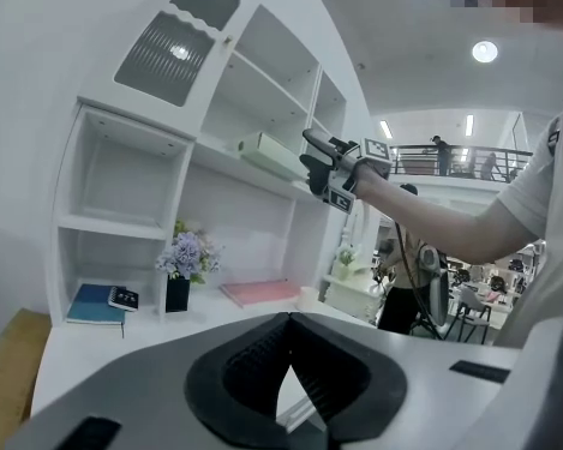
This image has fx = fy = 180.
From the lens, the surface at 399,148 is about 409 centimeters away.
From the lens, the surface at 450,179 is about 300 centimeters away.
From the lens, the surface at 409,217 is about 31 centimeters away.
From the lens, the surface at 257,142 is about 46 centimeters away.
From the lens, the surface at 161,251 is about 43 centimeters away.
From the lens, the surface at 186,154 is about 41 centimeters away.
